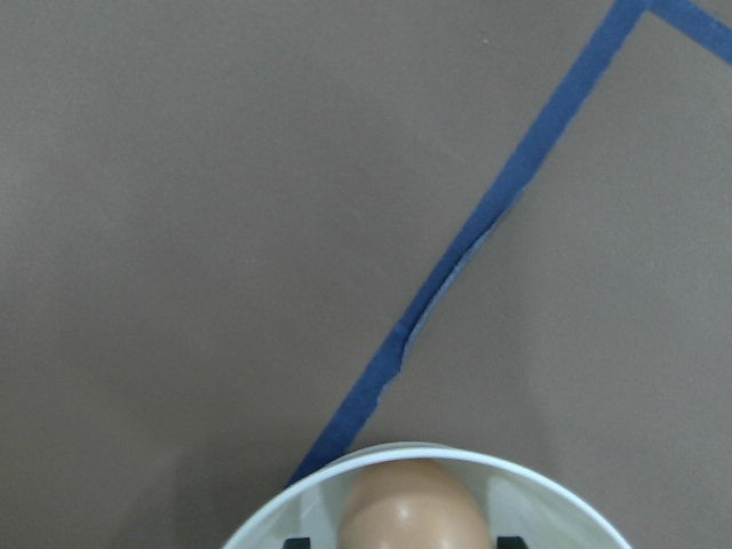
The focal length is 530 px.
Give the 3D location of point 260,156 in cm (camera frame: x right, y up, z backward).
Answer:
(-3.5, 4.0, -17.5)

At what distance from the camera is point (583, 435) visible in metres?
0.174

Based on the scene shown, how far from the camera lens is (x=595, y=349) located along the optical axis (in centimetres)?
17.4

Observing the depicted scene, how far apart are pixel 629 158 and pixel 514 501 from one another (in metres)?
0.118

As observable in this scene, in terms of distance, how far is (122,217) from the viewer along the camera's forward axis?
0.573 ft

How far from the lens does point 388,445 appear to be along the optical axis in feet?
0.571

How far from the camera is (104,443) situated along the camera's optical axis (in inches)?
6.83

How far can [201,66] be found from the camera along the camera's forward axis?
17.5cm

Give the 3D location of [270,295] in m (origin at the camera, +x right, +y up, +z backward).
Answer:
(-0.031, -0.006, -0.174)

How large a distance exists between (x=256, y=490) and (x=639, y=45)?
194 mm

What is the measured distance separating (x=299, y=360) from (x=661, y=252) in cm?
12.4

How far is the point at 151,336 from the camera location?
17.4 centimetres

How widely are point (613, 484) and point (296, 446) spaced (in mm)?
104

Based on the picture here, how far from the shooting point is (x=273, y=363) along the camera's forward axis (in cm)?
17.4

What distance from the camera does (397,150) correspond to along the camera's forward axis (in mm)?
175

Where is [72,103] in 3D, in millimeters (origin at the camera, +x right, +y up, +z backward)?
(-97, 57, -175)

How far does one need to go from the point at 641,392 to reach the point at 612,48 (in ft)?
0.374

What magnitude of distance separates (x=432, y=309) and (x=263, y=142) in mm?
78
